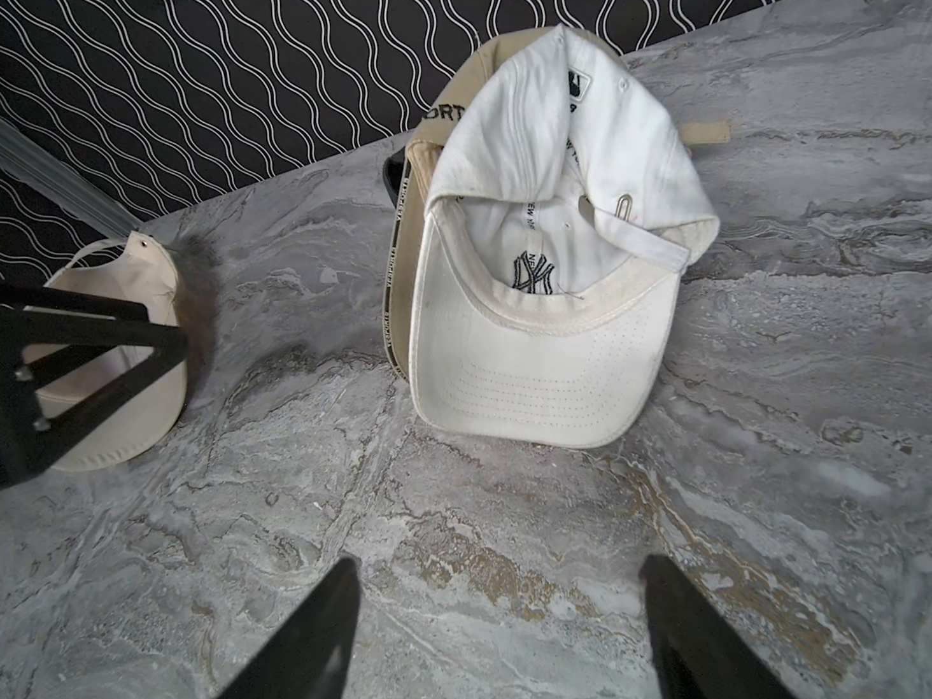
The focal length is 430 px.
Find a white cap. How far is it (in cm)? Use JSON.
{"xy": [569, 210], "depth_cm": 33.8}
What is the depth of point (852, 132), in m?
0.365
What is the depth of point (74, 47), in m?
0.568
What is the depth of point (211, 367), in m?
0.512
